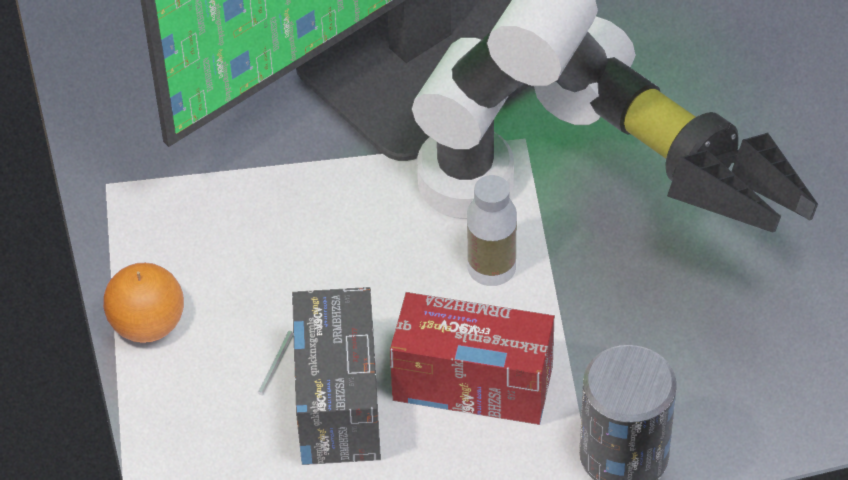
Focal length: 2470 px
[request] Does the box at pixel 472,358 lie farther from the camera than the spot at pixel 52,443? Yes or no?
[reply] no
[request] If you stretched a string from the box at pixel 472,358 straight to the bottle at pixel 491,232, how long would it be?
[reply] approximately 0.13 meters
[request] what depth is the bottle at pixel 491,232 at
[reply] approximately 2.09 meters
